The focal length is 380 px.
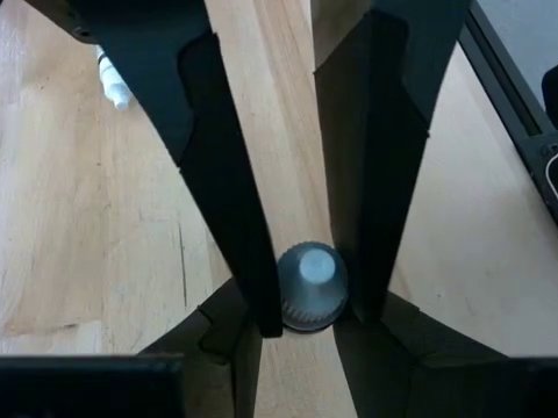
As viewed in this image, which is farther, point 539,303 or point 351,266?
point 539,303

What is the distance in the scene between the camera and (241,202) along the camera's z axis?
0.206ft

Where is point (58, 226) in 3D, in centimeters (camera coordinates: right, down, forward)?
(-10.0, 0.8, 16.5)

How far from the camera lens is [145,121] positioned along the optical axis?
7.34 inches

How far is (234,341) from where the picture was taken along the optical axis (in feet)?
0.204

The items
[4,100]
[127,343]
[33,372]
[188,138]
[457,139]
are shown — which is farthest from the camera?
[4,100]

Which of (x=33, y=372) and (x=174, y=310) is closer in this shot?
(x=33, y=372)

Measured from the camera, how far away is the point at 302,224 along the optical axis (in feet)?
0.528

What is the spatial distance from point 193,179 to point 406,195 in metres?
0.036

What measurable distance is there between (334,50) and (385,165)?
1.07 inches

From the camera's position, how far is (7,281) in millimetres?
155

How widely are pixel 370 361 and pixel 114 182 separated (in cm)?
14.3

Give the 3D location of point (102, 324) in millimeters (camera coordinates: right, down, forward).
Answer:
(-71, 46, 147)

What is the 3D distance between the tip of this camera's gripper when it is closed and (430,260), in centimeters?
7.0

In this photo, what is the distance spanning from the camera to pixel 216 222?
63 mm

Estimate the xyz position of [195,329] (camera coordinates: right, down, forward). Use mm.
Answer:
(-15, 22, 67)

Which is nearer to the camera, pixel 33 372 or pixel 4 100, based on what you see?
pixel 33 372

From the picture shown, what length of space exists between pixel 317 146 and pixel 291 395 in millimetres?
106

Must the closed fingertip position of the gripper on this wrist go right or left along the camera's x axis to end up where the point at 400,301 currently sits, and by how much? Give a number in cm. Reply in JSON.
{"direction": "right", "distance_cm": 2.1}

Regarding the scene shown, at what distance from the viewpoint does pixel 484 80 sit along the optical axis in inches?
7.33

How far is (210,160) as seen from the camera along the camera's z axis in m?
0.060

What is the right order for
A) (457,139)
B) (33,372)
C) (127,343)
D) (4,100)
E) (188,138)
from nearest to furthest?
(33,372)
(188,138)
(127,343)
(457,139)
(4,100)

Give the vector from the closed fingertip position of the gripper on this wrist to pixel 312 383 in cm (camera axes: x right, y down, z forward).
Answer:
(0.7, 4.3, 2.6)

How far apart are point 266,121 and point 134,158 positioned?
0.066 m

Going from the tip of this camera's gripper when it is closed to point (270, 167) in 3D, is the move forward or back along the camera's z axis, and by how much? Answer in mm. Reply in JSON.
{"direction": "forward", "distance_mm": 63}

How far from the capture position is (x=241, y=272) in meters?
0.066

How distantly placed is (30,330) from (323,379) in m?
0.118
